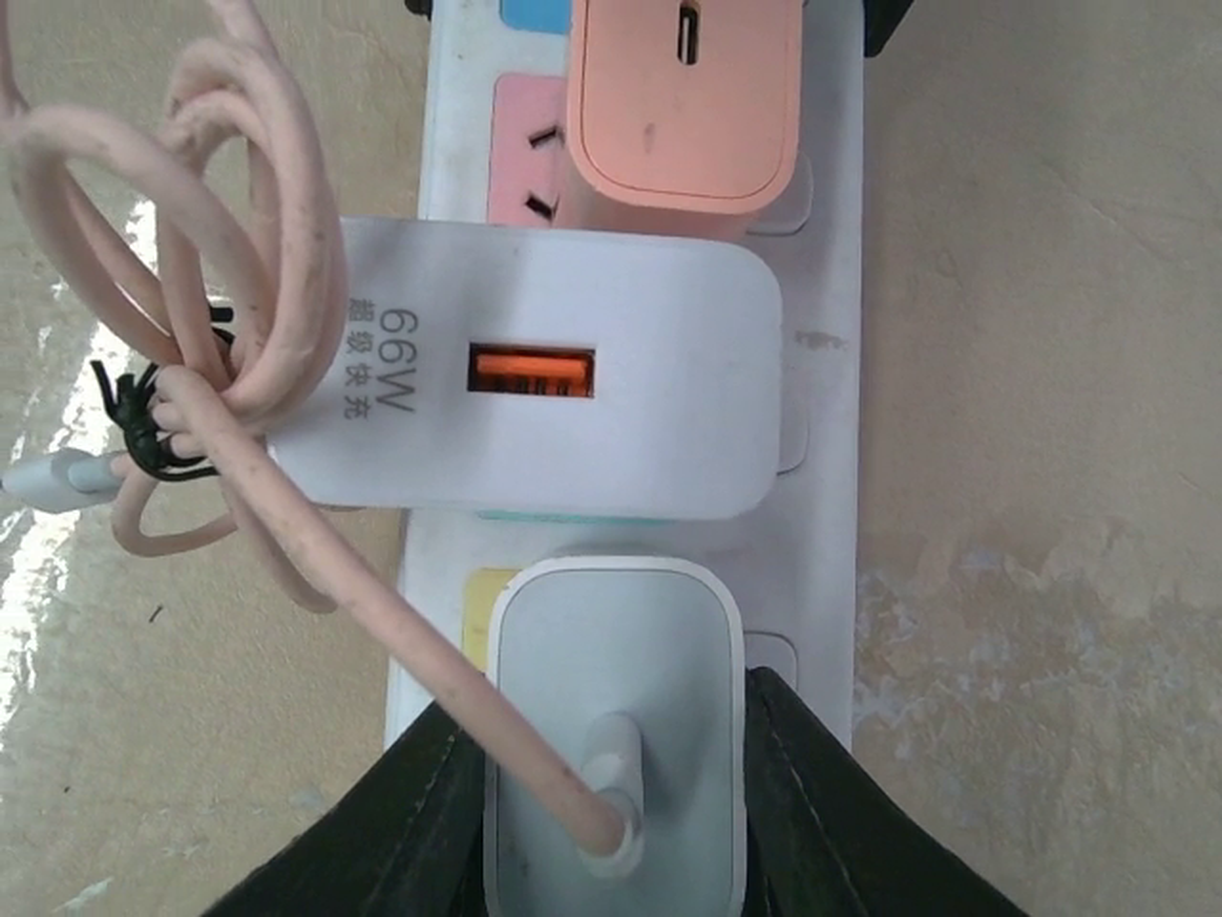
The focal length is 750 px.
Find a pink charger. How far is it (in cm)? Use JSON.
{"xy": [680, 106], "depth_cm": 8.8}
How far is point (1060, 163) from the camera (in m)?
0.226
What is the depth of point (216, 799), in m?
0.157
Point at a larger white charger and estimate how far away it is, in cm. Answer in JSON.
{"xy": [669, 434], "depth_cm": 8.0}
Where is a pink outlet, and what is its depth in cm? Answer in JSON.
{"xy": [527, 104], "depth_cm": 12.9}
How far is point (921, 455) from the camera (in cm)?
20.3
